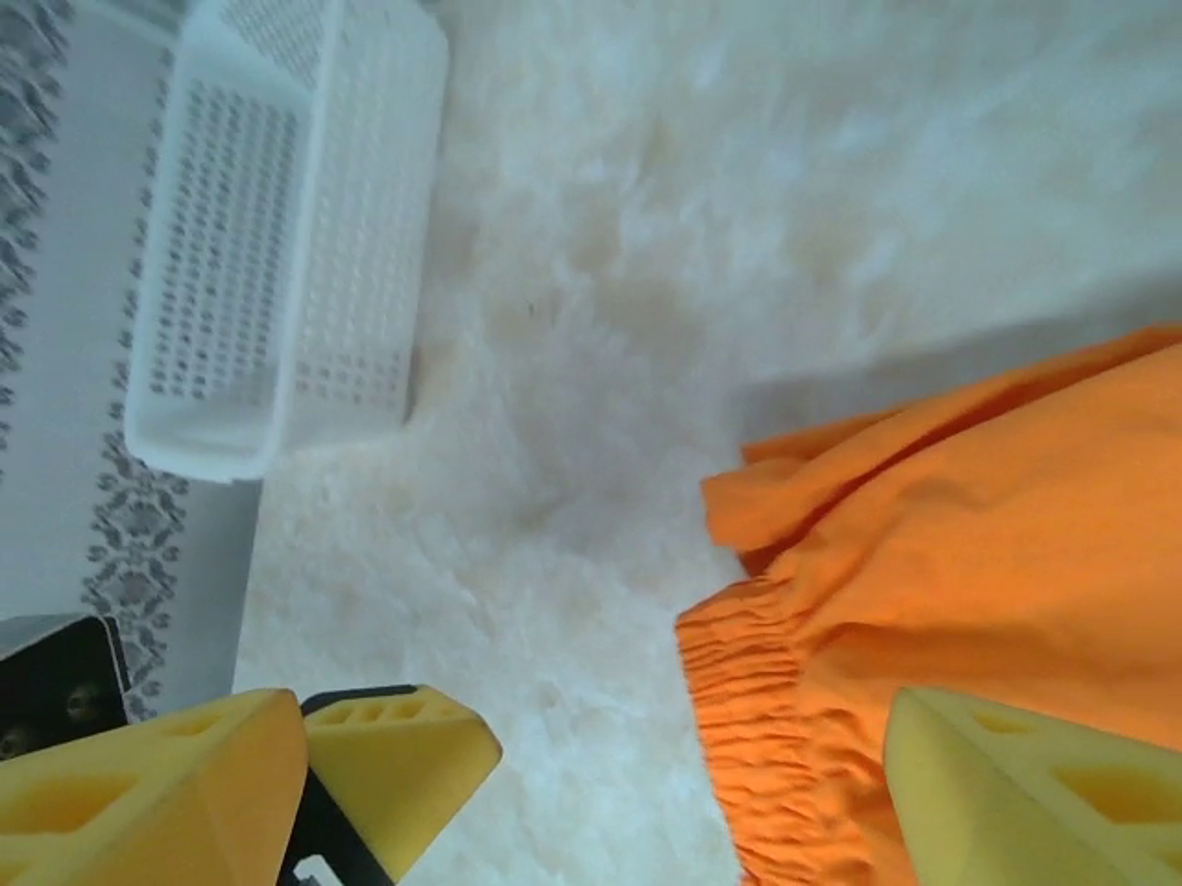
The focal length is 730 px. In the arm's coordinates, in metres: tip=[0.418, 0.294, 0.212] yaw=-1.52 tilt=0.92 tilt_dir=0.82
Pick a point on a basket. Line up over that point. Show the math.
Basket: at (318, 148)
Where the gripper would land: (964, 634)
Error right in the image ≈ -0.280 m
Error up in the image ≈ 0.241 m
Image right, in the arm's axes = (cos(yaw), sin(yaw)) = (cos(-1.52), sin(-1.52)) = (0.051, -0.999)
Image up, in the arm's axes = (-sin(yaw), cos(yaw)) = (0.999, 0.051)
Move = error right * image right + error up * image up = -0.280 * (0.051, -0.999) + 0.241 * (0.999, 0.051) = (0.226, 0.292) m
New position = tip + move = (0.418, 0.294) + (0.226, 0.292) = (0.644, 0.586) m
Distance to move = sqrt(0.226^2 + 0.292^2) = 0.369 m
Lined up already (within 0.02 m)? 0.369 >= 0.02, so no
